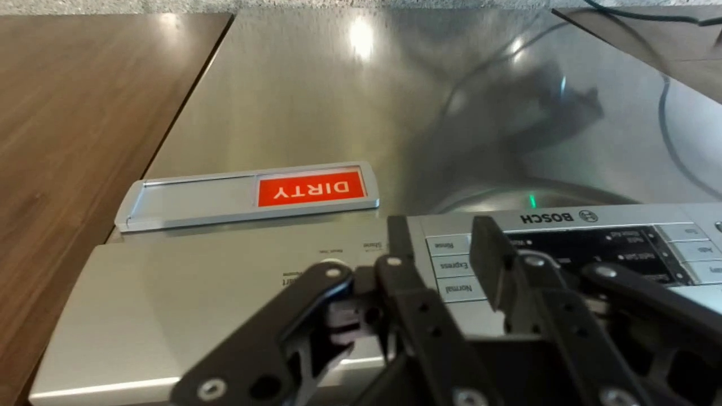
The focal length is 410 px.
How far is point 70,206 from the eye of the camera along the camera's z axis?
12.60 inches

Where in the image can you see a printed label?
(293, 277)

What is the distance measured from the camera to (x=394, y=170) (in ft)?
1.136

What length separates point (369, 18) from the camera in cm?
73.5

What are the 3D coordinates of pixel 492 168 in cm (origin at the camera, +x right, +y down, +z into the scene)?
(11.1, -3.1, 35.3)

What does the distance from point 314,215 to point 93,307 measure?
0.138m

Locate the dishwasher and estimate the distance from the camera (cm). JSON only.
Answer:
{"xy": [315, 113], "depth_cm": 42.9}

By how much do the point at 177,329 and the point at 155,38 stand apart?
55.6 cm

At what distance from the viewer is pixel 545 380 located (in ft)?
0.274

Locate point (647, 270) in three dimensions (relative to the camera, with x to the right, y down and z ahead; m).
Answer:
(0.168, 0.039, 0.244)

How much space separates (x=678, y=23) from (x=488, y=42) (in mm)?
405

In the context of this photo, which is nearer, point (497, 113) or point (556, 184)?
point (556, 184)

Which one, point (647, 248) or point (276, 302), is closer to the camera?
point (276, 302)

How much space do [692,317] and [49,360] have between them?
26.3 centimetres

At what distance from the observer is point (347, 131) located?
0.399m

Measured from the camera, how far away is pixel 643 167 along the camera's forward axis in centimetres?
36.3

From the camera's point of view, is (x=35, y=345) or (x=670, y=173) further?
(x=670, y=173)

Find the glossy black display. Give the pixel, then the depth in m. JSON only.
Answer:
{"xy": [625, 245], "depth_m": 0.257}

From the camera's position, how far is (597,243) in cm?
25.6

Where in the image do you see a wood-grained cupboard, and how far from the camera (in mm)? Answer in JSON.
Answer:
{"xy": [96, 124], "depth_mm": 418}

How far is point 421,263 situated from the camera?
241 mm
